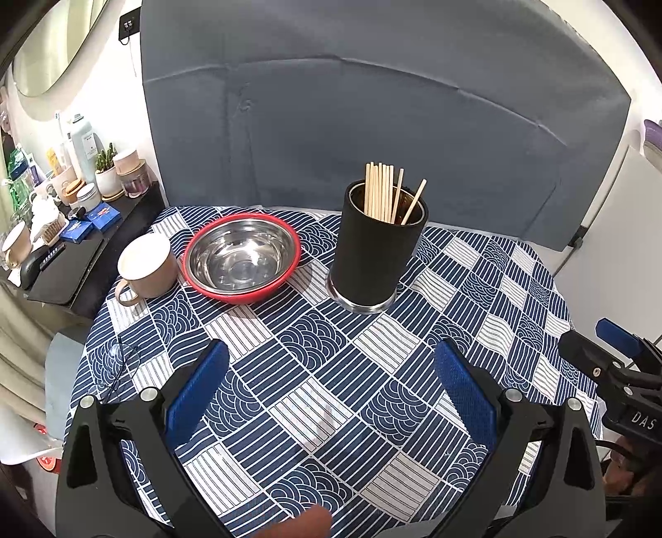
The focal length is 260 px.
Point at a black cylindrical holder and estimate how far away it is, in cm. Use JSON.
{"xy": [373, 251], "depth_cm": 30.0}
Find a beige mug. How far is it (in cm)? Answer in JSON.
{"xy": [148, 267], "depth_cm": 30.8}
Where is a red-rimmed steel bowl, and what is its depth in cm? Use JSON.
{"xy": [240, 258], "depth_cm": 40.2}
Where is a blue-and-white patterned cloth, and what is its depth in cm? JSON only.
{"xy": [332, 408], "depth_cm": 27.9}
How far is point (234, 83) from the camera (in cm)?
32.7
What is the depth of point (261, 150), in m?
0.429
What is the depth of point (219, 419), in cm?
24.8
